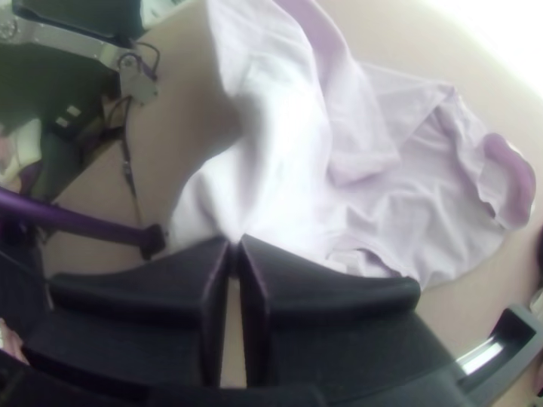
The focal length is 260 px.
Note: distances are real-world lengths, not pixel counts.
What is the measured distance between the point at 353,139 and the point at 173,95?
0.359 metres

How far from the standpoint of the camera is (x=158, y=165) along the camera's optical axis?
1.387ft

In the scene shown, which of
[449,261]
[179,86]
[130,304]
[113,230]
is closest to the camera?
[130,304]

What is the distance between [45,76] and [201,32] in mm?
1589

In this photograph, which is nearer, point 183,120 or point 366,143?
point 366,143

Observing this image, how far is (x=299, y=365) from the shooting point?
0.034 meters

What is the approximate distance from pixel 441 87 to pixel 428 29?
143 millimetres

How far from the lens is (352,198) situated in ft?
0.996

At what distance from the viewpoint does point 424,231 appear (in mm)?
281

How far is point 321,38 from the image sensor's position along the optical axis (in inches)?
11.31

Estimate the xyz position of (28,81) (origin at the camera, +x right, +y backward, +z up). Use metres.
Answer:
(-1.667, -1.034, 0.799)

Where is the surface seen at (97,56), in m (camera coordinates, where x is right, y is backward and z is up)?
(-0.322, -0.346, 0.273)

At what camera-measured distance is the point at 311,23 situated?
0.277 m

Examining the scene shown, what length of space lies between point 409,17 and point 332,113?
303mm

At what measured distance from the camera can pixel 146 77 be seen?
0.440 m

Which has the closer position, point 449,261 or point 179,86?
point 449,261

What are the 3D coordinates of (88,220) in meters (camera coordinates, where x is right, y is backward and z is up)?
(-0.219, -0.257, -0.027)

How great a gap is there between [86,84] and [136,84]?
153.3 centimetres

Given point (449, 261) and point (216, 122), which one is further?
point (216, 122)

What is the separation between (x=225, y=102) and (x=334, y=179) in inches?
9.36

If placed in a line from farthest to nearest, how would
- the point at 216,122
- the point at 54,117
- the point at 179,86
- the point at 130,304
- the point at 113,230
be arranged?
the point at 54,117, the point at 179,86, the point at 216,122, the point at 113,230, the point at 130,304

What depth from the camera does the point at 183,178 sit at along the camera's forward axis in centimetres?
39.9

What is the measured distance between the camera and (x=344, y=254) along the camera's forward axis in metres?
0.279
